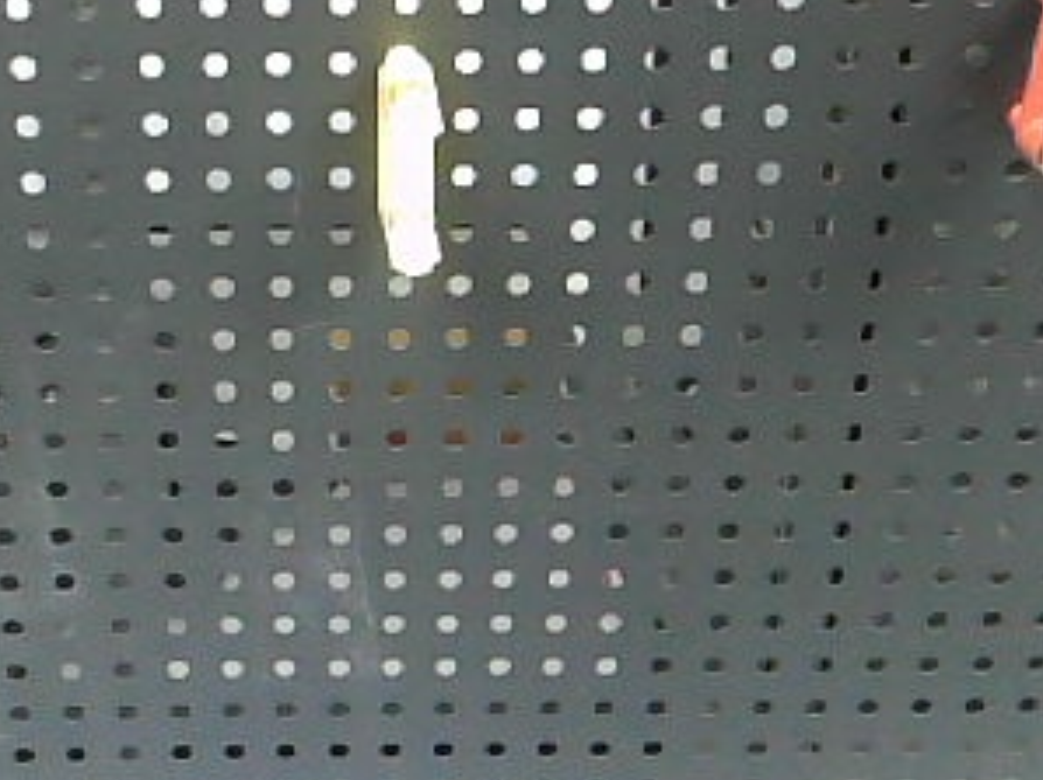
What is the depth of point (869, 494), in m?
0.48
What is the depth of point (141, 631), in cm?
50.4
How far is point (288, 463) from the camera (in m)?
0.48
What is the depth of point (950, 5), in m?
0.43
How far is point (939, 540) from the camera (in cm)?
49.5
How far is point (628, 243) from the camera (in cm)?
45.0
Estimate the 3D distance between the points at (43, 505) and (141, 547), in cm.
3.1
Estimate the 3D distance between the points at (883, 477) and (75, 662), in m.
0.24
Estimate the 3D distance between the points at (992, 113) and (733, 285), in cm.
7.8
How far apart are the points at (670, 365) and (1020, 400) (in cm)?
10.0
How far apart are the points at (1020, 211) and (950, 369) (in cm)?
4.8
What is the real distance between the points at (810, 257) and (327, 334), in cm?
12.9
